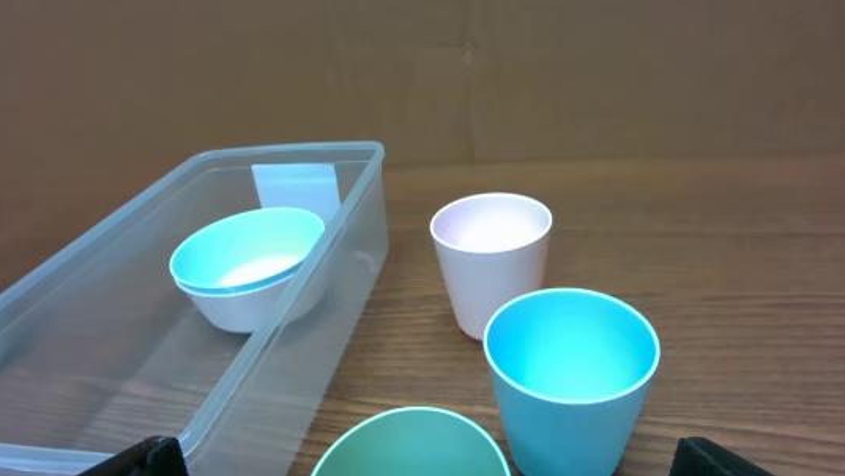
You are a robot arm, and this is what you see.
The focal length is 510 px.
Which way should a virtual pan shift the view, right or left, so that the container @ (89, 366) drifts toward the edge?
1. left 2. right
-> 2
If every pixel's x were replaced by width minus x, which side would the container @ (89, 366) land on, left or right?
1. left 2. right
-> 2
